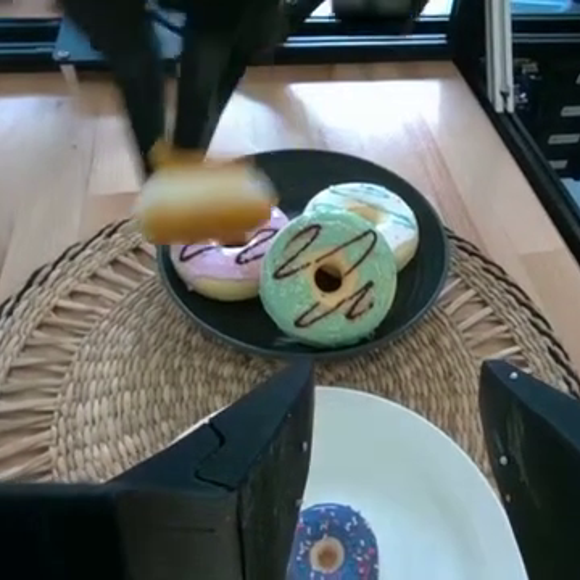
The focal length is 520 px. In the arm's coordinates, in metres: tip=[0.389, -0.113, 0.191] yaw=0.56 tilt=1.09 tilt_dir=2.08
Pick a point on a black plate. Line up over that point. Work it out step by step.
Black plate: at (413, 281)
Where the gripper would land: below the image
Offset right in the image: about 0.044 m
Offset up in the image: about 0.185 m
Image right, in the arm's axes = (cos(yaw), sin(yaw)) = (cos(0.56), sin(0.56)) = (0.847, 0.531)
Image up, in the arm's axes = (-sin(yaw), cos(yaw)) = (-0.531, 0.847)
Move = offset right * image right + offset up * image up = 0.044 * (0.847, 0.531) + 0.185 * (-0.531, 0.847) = (-0.061, 0.180) m
Goal = tip + move = (0.389, -0.113) + (-0.061, 0.180) = (0.328, 0.067) m
Length of the move = sqrt((-0.061)^2 + 0.180^2) = 0.190 m
Lined up before moving (within 0.02 m)? 0.190 >= 0.02, so no
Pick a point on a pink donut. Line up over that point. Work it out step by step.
Pink donut: at (221, 266)
Where the gripper would land: below the image
Offset right in the image: about -0.080 m
Offset up in the image: about 0.170 m
Image right, in the arm's axes = (cos(yaw), sin(yaw)) = (cos(0.56), sin(0.56)) = (0.847, 0.531)
Image up, in the arm's axes = (-sin(yaw), cos(yaw)) = (-0.531, 0.847)
Move = offset right * image right + offset up * image up = -0.080 * (0.847, 0.531) + 0.170 * (-0.531, 0.847) = (-0.158, 0.102) m
Goal = tip + move = (0.389, -0.113) + (-0.158, 0.102) = (0.231, -0.011) m
Length of the move = sqrt((-0.158)^2 + 0.102^2) = 0.188 m
Lined up before moving (within 0.02 m)? 0.188 >= 0.02, so no
